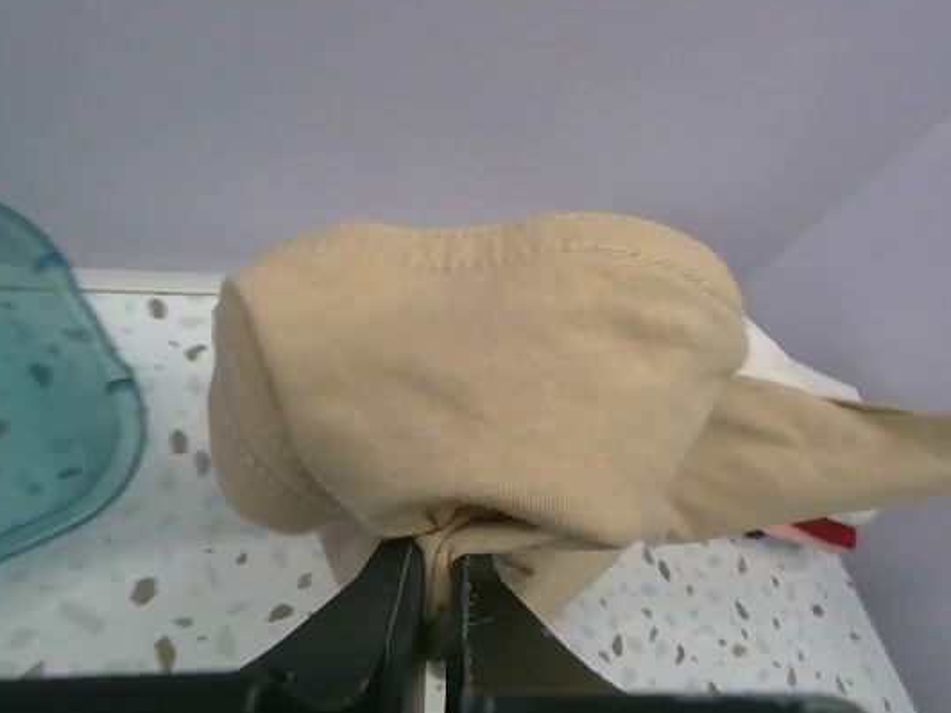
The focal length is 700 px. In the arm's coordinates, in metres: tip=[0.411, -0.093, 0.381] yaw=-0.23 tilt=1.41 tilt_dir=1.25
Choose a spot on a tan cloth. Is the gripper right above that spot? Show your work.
Tan cloth: pixel (518, 391)
Where the gripper would land: (442, 531)
Error right in the image: about -0.004 m
Error up in the image: about 0.012 m
Image right, in the arm's axes = (cos(yaw), sin(yaw)) = (cos(-0.23), sin(-0.23)) = (0.974, -0.228)
Image up, in the arm's axes = (-sin(yaw), cos(yaw)) = (0.228, 0.974)
Move = error right * image right + error up * image up = -0.004 * (0.974, -0.228) + 0.012 * (0.228, 0.974) = (-0.001, 0.013) m
Target = tip + move = (0.411, -0.093) + (-0.001, 0.013) = (0.410, -0.080) m
Length of the move = sqrt((-0.001)^2 + 0.013^2) = 0.013 m
Lined up (within 0.02 m)? 0.013 < 0.02, so yes
